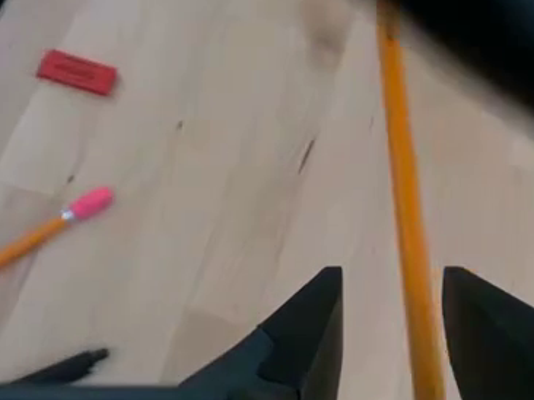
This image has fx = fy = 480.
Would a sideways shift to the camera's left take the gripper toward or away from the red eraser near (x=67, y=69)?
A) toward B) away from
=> A)
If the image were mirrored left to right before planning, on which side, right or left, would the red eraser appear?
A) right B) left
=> A)
